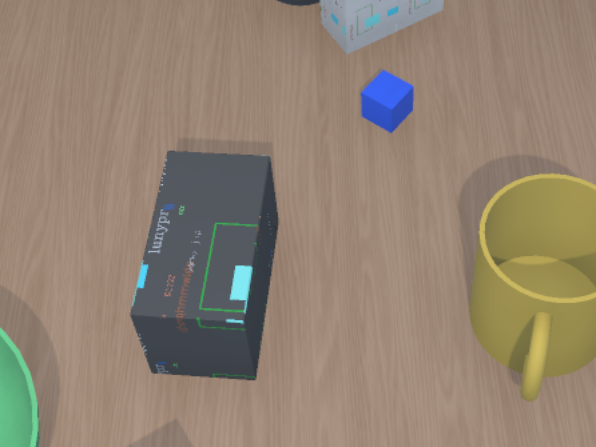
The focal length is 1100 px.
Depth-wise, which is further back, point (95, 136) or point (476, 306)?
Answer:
Point (95, 136)
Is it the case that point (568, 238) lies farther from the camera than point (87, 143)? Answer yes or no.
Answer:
No
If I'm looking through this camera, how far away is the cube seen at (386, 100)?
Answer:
Approximately 0.766 meters
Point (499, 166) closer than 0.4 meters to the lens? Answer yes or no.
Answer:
No
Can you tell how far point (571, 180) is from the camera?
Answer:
Approximately 0.642 meters
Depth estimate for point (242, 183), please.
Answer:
Approximately 0.673 meters
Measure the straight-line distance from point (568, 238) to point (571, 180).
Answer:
Approximately 0.058 meters
